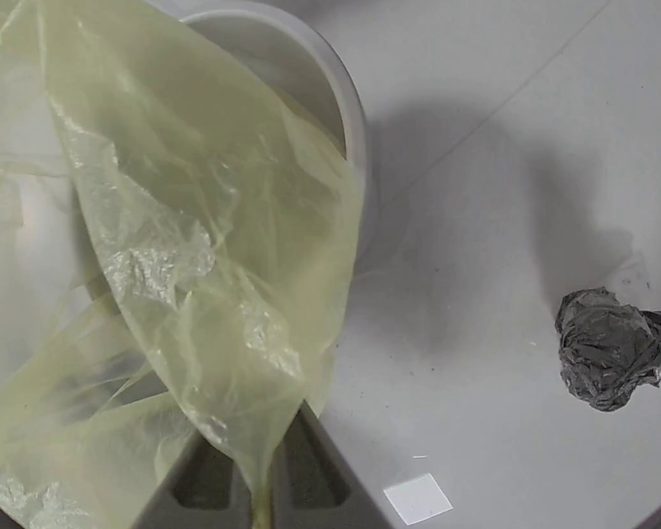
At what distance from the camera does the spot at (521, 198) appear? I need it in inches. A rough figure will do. 13 inches
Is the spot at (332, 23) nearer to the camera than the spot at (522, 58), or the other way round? the spot at (522, 58)
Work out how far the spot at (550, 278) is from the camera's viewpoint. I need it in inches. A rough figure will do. 13 inches
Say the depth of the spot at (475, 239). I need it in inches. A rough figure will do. 14 inches
